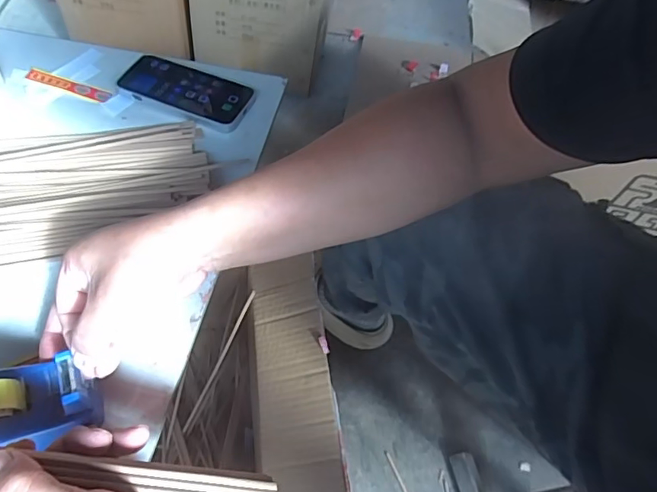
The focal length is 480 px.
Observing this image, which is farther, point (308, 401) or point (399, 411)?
point (399, 411)

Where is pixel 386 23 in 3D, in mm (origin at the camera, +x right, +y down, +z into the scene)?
(161, -650, 1444)

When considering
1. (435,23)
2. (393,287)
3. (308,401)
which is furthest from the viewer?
(435,23)

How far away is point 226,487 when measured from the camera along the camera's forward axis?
275 mm

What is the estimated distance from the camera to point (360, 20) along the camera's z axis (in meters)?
1.450

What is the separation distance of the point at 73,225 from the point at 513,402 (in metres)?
0.436

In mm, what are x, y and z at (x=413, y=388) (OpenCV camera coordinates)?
(138, 240, 856)

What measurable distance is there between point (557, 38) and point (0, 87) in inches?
22.63

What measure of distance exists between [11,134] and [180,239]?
12.77 inches

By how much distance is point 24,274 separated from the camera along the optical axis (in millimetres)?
399

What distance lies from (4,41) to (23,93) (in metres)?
0.118

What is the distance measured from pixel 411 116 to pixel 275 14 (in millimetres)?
819

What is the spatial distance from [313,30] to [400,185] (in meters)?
0.847

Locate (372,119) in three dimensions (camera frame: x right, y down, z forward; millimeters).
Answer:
(31, -95, 372)

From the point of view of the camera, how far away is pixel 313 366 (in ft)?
1.855

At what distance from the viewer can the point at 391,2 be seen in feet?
4.929

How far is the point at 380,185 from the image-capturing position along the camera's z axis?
363 mm

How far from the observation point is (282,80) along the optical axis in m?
0.596

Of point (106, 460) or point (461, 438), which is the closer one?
point (106, 460)

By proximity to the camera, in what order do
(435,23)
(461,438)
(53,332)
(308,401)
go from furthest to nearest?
1. (435,23)
2. (461,438)
3. (308,401)
4. (53,332)

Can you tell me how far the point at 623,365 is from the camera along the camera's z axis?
41.7 centimetres

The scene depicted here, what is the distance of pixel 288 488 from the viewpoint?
510mm
